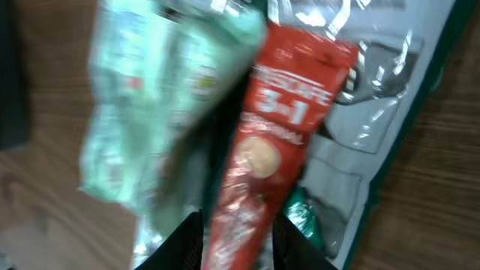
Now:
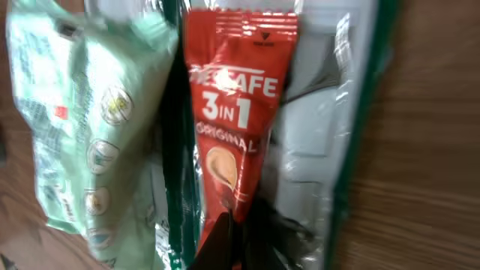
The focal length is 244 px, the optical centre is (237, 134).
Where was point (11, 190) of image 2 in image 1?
[24, 176]
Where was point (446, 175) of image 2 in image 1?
out of view
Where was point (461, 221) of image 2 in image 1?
out of view
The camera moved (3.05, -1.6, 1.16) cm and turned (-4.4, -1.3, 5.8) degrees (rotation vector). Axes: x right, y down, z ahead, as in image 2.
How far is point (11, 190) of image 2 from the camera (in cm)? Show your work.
In image 1: (24, 176)
Lens distortion: small
Corrected for the turn = (24, 176) rotated by (4.4, 1.3, -5.8) degrees = (40, 177)
Parallax in x = 40 − 11 = 29 px
Pixels from centre = 40 − 237 = -197 px
Depth = (focal length × move right − pixels from centre × move ahead) ÷ parallax = (244 × 3.05 − (-197) × 1.16) ÷ 29 = (744.2 − (-228.52)) ÷ 29 = 972.72 ÷ 29 = 33.5 cm
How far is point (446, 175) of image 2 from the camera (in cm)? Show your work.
In image 1: out of view, so can't triangulate
Depth ≈ 6.8 cm
